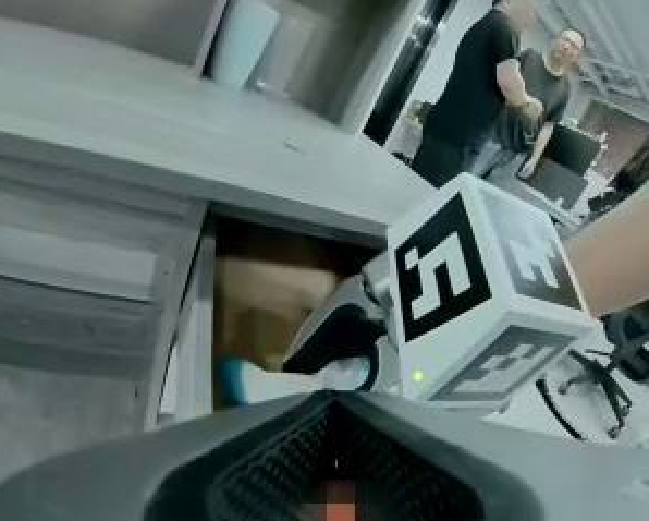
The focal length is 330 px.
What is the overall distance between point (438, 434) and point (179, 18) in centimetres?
60.6

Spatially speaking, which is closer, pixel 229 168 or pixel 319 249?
pixel 229 168

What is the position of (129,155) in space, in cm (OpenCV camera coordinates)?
(-9.7, -5.1, 14.6)

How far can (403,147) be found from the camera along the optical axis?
3.424 metres

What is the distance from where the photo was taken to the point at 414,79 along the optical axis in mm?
3211

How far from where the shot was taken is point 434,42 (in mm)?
3067

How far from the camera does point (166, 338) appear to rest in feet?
0.914

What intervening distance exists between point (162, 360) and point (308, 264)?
0.176m

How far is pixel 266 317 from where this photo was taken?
0.300m

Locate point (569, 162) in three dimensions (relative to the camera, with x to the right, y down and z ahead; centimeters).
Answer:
(176.8, -68.5, 197.3)

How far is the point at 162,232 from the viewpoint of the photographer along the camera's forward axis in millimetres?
220

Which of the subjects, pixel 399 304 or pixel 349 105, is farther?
pixel 349 105

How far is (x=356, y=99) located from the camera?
51.5 centimetres

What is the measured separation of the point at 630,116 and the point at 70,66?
606.9cm

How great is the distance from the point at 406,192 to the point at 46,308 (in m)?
0.607

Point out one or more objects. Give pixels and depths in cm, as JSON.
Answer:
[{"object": "drawer", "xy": [273, 301], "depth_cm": 31.2}]

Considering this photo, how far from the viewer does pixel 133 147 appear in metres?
0.155

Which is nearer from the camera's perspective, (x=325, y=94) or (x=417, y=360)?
(x=417, y=360)
